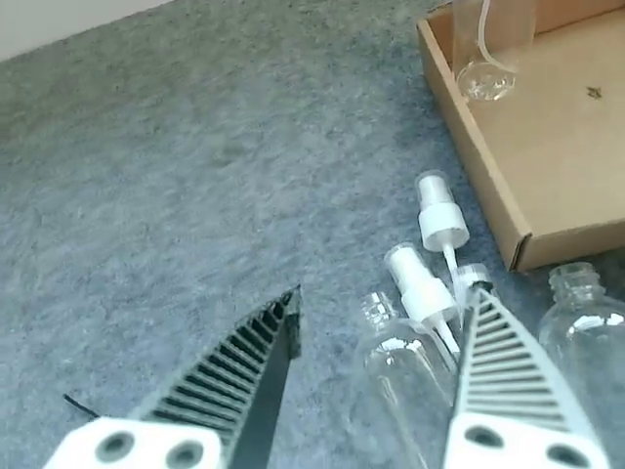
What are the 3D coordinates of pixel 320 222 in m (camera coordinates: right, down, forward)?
(0.005, -0.007, 0.262)

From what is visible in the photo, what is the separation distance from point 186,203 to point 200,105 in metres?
0.086

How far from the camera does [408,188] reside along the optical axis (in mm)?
257

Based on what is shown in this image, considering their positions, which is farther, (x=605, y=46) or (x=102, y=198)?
(x=102, y=198)

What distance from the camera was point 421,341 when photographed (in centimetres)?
21.6

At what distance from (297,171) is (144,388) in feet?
0.510

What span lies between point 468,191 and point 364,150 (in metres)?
0.068

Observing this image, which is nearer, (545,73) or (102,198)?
(545,73)

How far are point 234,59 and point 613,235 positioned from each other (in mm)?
283

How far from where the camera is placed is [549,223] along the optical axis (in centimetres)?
22.5

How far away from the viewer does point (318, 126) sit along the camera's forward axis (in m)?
0.295

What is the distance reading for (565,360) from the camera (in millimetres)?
198

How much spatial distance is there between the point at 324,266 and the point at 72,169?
0.222 meters

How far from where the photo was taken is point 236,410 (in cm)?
8.9

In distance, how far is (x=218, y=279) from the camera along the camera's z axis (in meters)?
0.263

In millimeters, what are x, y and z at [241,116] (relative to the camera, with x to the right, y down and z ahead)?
(-51, -84, 318)

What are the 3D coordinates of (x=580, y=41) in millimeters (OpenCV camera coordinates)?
(163, -117, 268)

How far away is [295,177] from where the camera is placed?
11.08 inches

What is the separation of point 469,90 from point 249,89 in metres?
0.155

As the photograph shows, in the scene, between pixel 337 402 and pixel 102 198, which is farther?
pixel 102 198

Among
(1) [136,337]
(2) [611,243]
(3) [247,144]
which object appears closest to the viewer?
(2) [611,243]

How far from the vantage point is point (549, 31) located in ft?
0.908

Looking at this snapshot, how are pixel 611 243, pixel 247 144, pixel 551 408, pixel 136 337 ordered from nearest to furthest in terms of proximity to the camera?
pixel 551 408
pixel 611 243
pixel 136 337
pixel 247 144
